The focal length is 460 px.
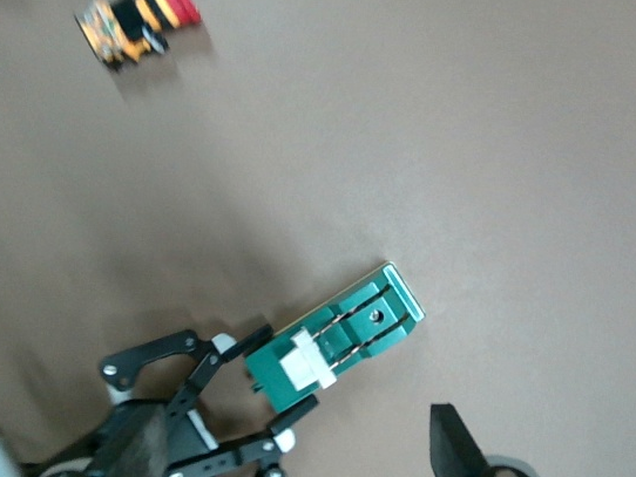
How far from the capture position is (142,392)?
1.068ft

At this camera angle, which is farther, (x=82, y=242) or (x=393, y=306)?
(x=82, y=242)

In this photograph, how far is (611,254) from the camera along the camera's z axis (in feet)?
1.068

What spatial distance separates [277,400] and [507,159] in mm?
234

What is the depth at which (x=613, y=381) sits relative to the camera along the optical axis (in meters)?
0.323

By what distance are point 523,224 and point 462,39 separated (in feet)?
0.466

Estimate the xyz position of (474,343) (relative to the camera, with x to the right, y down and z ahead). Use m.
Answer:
(0.114, 0.077, 0.325)

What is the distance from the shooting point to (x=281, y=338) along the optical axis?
297mm

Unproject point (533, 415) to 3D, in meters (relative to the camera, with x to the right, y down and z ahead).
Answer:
(0.158, 0.130, 0.323)

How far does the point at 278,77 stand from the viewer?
0.333 m

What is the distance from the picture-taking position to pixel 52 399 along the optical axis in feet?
1.075

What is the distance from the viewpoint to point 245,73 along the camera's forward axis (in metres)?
0.333

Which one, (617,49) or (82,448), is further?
(617,49)

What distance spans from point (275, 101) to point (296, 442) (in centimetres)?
24.9

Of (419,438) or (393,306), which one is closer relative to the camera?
(393,306)

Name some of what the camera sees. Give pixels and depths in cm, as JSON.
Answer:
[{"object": "load switch", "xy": [352, 328], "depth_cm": 28.0}]

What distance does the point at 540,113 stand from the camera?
329mm

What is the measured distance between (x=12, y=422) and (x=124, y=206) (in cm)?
17.8
